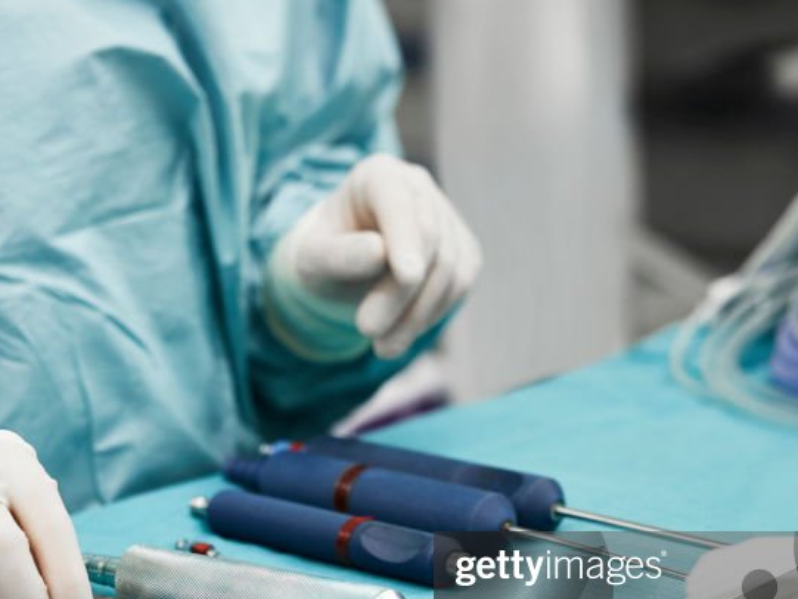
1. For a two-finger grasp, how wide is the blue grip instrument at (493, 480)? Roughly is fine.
~4 cm
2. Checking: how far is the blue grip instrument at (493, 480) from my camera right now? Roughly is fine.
~132 cm
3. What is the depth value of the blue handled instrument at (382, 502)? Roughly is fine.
~130 cm
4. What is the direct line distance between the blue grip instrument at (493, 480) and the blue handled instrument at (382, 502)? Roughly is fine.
~7 cm
